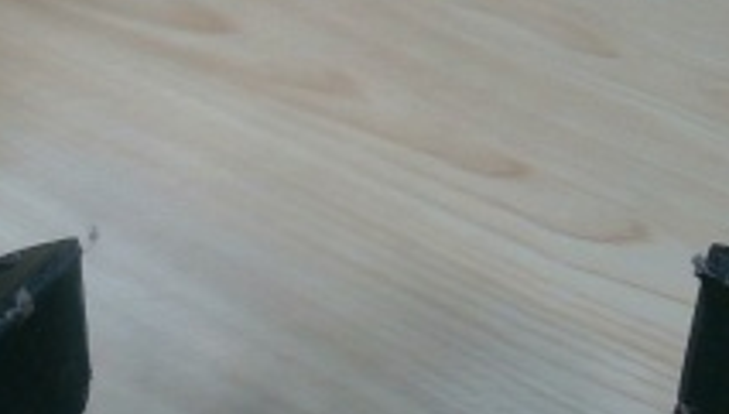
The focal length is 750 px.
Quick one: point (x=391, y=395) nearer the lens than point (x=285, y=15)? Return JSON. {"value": true}
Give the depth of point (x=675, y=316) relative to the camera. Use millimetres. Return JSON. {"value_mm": 176}
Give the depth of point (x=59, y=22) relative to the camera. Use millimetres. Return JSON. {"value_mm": 182}
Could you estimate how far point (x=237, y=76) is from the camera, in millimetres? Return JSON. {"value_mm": 186}
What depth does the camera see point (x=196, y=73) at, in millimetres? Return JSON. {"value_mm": 183}
